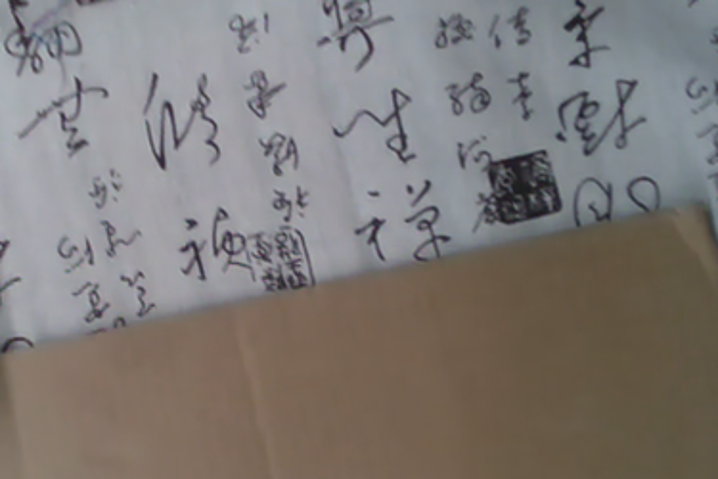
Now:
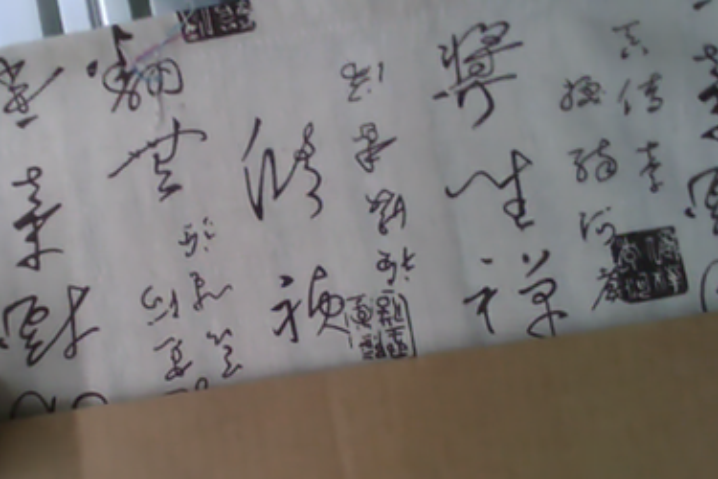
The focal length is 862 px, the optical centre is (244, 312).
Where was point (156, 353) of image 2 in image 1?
[75, 298]
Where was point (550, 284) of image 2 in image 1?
[433, 211]
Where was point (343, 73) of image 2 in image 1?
[231, 26]
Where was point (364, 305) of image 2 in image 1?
[264, 242]
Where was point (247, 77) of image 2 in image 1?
[142, 35]
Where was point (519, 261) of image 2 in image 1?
[404, 192]
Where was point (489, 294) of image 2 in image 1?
[378, 224]
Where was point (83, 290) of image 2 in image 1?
[3, 244]
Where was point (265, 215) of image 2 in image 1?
[167, 164]
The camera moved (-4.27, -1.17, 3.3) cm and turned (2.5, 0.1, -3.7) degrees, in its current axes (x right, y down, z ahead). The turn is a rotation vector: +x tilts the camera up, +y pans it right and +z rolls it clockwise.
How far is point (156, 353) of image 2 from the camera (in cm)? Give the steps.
Same point in image 1: (75, 298)
Lens distortion: small
With the camera's turn undone = (75, 298) rotated by (-2.5, -0.1, 3.7) degrees = (73, 325)
Shift in x = 73 - 156 = -83 px
Pixels from centre = 73 - 244 = -171 px
Depth = (focal length × move right - pixels from centre × move ahead) / shift = (862 × (-4.27) - (-171) × 3.3) / (-83) = (-3680.74 - (-564.3)) / (-83) = -3116.44 / (-83) = 37.5 cm
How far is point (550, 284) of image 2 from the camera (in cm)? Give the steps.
Same point in image 1: (433, 211)
Lens distortion: small
With the camera's turn undone = (433, 211) rotated by (-2.5, -0.1, 3.7) degrees = (436, 261)
Shift in x = 436 - 550 = -114 px
Pixels from centre = 436 - 244 = 192 px
Depth = (focal length × move right - pixels from centre × move ahead) / shift = (862 × (-4.27) - 192 × 3.3) / (-114) = (-3680.74 - 633.6) / (-114) = -4314.34 / (-114) = 37.8 cm
